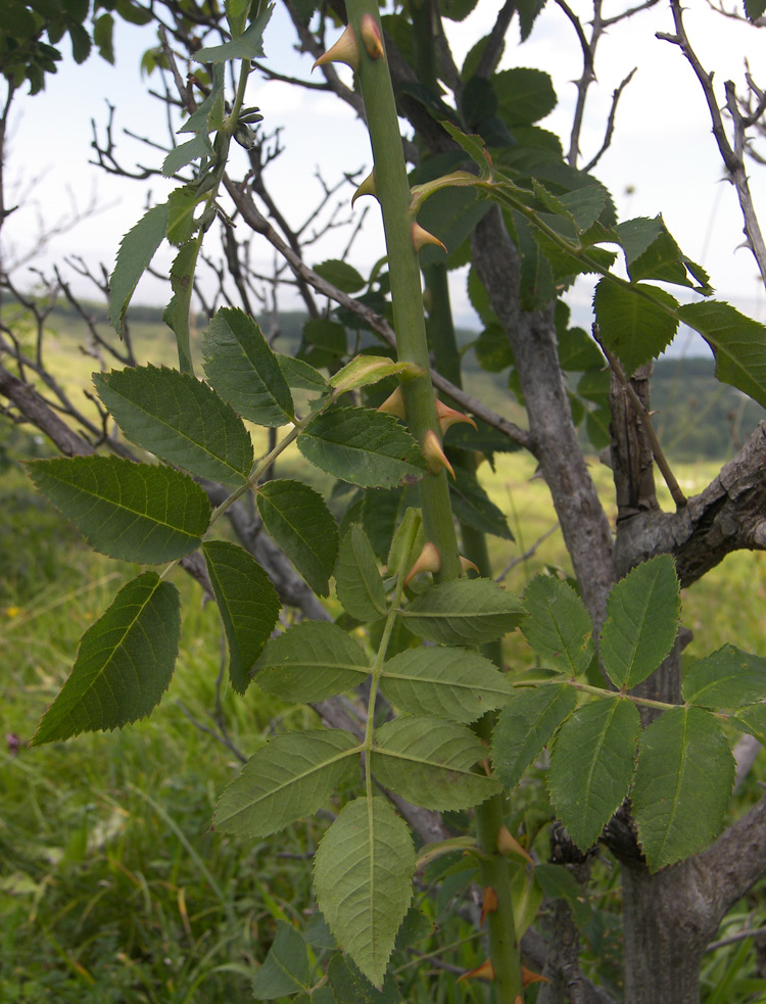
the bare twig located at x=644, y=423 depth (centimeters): 31.3
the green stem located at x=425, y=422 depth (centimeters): 25.1
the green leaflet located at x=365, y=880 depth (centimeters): 22.8
